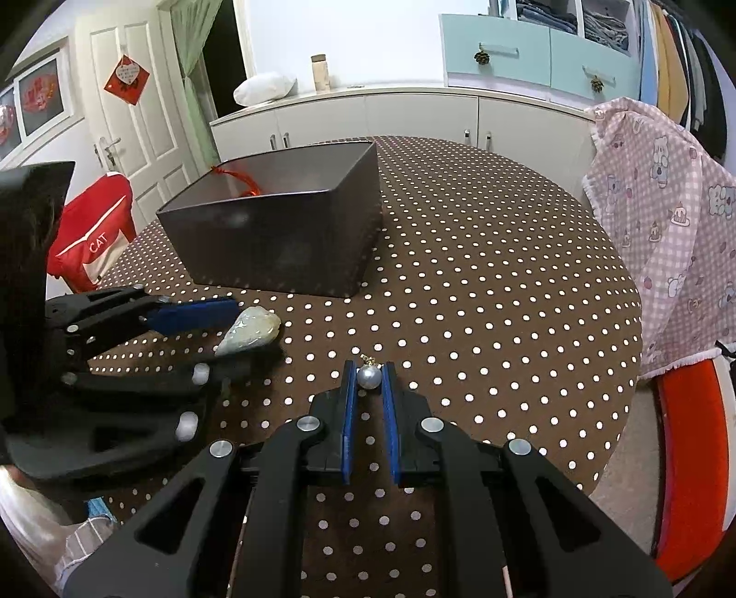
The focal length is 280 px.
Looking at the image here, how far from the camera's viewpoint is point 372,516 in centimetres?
8.6

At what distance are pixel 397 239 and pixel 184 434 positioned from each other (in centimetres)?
17.9

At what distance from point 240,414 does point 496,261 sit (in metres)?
0.178

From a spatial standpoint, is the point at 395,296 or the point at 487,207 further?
the point at 487,207

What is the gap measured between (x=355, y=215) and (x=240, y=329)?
88mm

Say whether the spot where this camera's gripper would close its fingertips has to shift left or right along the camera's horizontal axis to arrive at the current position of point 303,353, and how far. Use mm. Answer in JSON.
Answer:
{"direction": "left", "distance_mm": 34}

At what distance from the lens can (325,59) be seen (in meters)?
1.022

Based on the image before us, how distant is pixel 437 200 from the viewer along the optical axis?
0.789 feet

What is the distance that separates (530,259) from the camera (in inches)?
6.82

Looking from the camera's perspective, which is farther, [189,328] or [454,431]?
[189,328]

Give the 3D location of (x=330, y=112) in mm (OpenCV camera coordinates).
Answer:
(-131, -666, 844)

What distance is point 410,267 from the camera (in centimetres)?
18.0

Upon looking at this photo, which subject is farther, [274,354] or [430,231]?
[430,231]

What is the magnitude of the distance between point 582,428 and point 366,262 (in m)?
0.158

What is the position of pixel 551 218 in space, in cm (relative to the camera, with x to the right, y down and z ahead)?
(16.3, -7.3, 20.6)

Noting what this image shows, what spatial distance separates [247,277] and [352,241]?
0.247ft

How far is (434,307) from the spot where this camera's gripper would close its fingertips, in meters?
0.055

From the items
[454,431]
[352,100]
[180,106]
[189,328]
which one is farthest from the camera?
[180,106]

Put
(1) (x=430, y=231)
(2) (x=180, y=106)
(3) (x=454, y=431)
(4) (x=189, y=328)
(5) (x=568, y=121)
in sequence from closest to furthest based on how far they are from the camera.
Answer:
(3) (x=454, y=431), (4) (x=189, y=328), (1) (x=430, y=231), (5) (x=568, y=121), (2) (x=180, y=106)

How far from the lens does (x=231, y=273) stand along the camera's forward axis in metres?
0.176

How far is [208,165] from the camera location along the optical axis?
189.9cm

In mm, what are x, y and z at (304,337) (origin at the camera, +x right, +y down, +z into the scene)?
(-34, 20, 150)

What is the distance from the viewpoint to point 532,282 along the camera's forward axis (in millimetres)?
157

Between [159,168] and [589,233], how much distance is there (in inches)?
86.86

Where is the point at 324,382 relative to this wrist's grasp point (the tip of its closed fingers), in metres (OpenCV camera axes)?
(-0.021, 0.002, 0.001)

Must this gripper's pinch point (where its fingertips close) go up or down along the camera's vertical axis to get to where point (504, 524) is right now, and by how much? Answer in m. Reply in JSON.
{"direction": "down", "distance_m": 0.022}

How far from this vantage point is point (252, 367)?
14.0 cm
